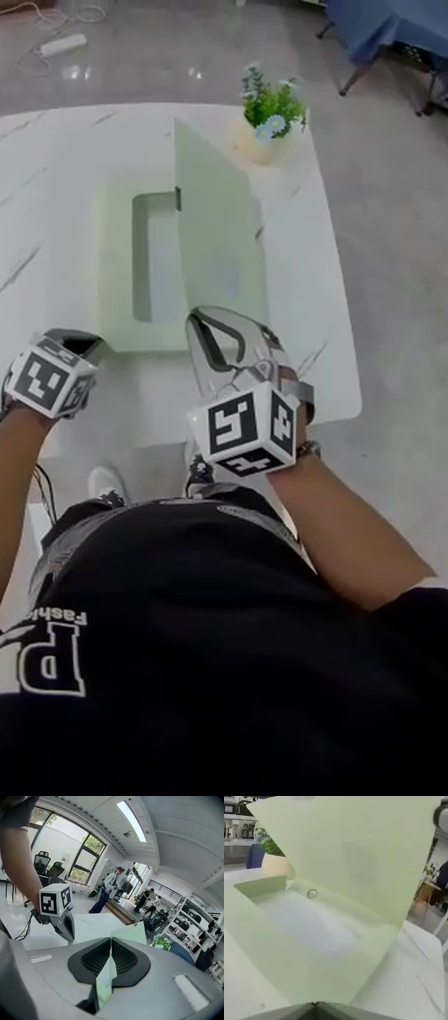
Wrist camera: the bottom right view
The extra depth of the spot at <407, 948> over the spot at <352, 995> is 206 millimetres.
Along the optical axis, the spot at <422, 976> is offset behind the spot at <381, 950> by 62 millimetres.
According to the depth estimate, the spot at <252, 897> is 328 millimetres from the camera.
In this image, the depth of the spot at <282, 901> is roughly 359 millimetres.
